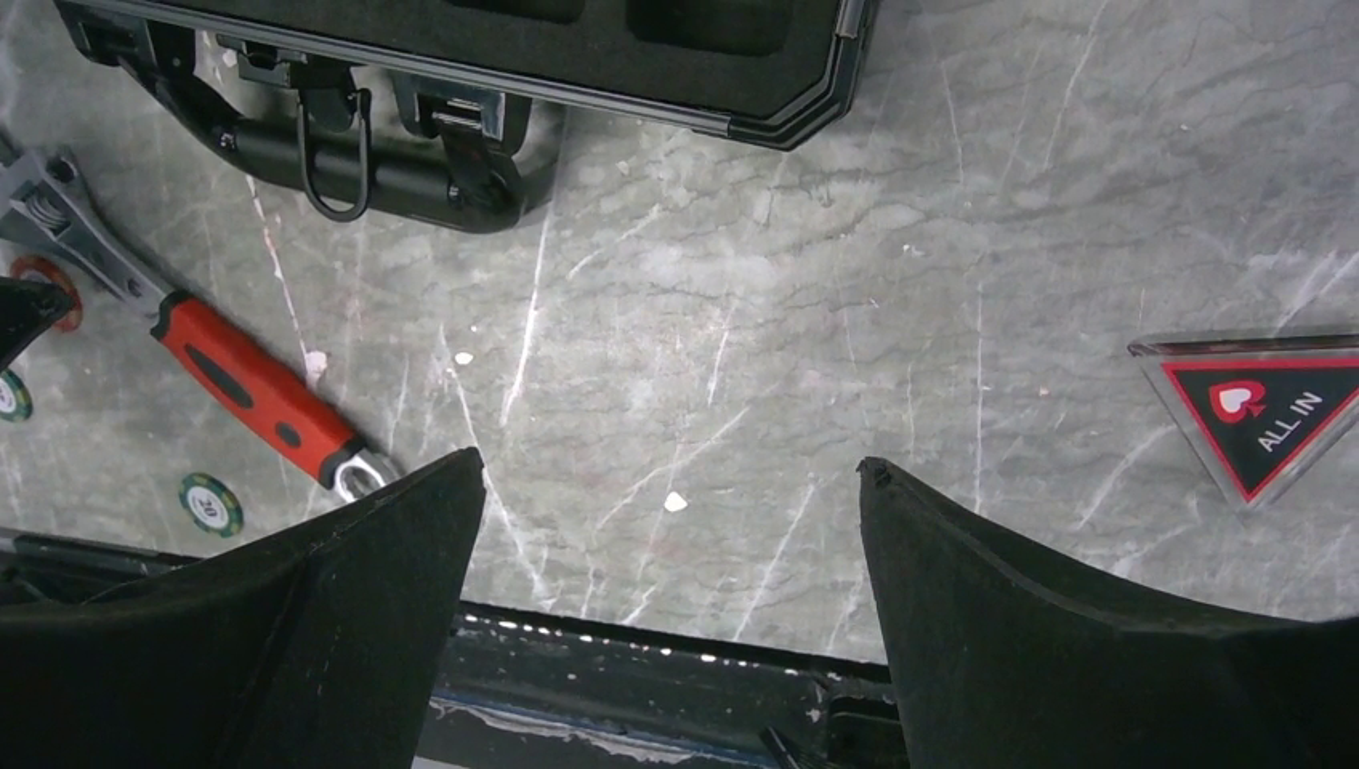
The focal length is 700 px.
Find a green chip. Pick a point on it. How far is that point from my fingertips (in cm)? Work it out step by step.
Where the fingertips would meet: at (665, 468), depth ≈ 14.9 cm
Green chip: at (210, 500), depth ≈ 37.6 cm
Ahead = object depth - fingertip depth = 37.6 - 14.9 = 22.7 cm
Right of the fingertips ≈ -25.7 cm
Down from the fingertips ≈ 4.7 cm
Straight-line distance = sqrt(ahead^2 + right^2 + down^2) = sqrt(22.7^2 + (-25.7)^2 + 4.7^2) = 34.6 cm
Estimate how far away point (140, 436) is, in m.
0.372
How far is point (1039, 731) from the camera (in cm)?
7.0
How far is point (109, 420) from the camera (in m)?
0.374
